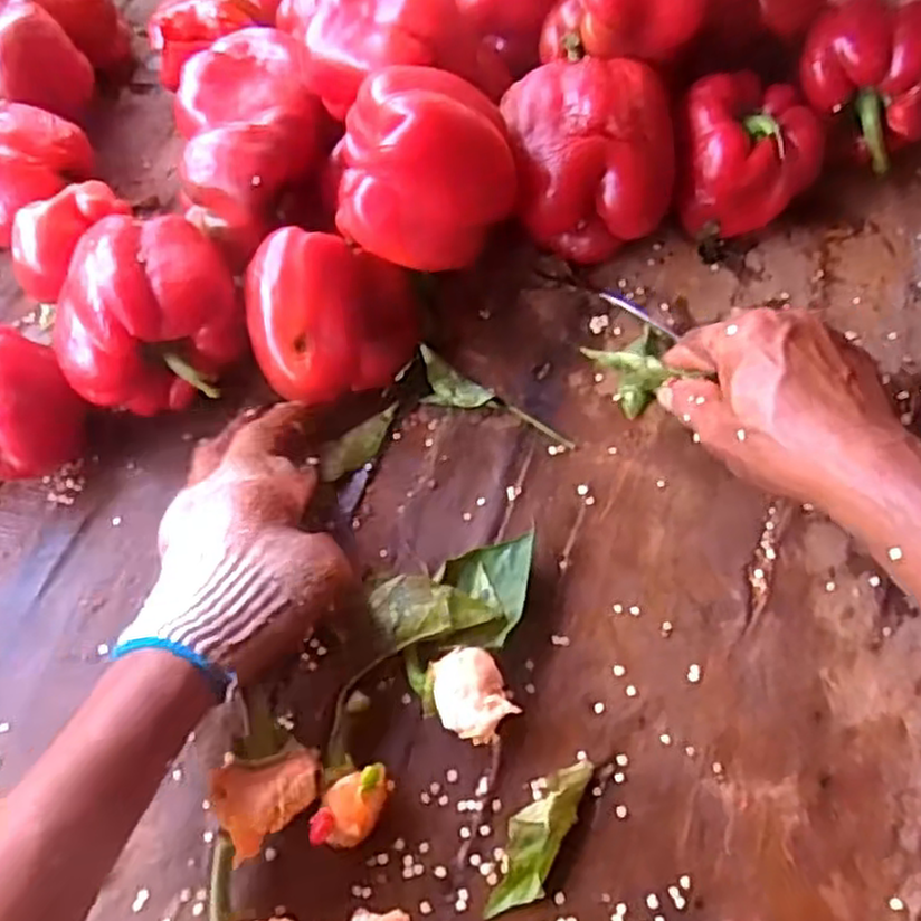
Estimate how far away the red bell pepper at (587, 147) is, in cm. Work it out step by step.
Edges: (587, 55), (587, 264)
True size ≈ 12.6 cm
Apparent size = 264 - 55 = 209 px
Focal length ≈ 840 px
Distance = focal length × true size / apparent size = 840 × 12.6 / 209 = 50.6 cm
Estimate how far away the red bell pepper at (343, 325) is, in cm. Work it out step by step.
Edges: (245, 313), (419, 315)
True size ≈ 9.8 cm
Apparent size = √((419 - 245)² + (315 - 313)²) = 174 px
Distance = focal length × true size / apparent size = 840 × 9.8 / 174 = 47.3 cm
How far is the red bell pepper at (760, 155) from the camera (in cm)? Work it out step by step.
Edges: (740, 70), (740, 236)
True size ≈ 10.2 cm
Apparent size = 236 - 70 = 166 px
Distance = focal length × true size / apparent size = 840 × 10.2 / 166 = 51.6 cm
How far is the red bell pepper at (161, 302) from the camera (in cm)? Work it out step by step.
Edges: (151, 216), (151, 416)
True size ≈ 11.1 cm
Apparent size = 416 - 216 = 200 px
Distance = focal length × true size / apparent size = 840 × 11.1 / 200 = 46.6 cm
